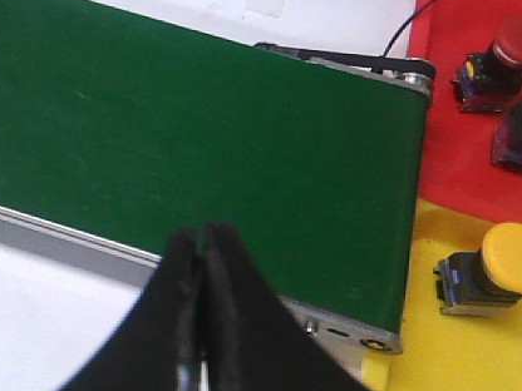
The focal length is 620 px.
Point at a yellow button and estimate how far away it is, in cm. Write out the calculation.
Pixel: (516, 255)
Edge pixels: (517, 223), (517, 292)
Size in pixels = 292 - 223 = 69 px
Real size ~ 3.6 cm
Depth = focal length * real size / size in pixels = 620 * 3.6 / 69 = 32.3 cm
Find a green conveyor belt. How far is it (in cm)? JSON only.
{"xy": [111, 123], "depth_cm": 35.5}
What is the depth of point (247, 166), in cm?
34.7
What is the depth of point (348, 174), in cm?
34.7
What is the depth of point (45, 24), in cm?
38.7
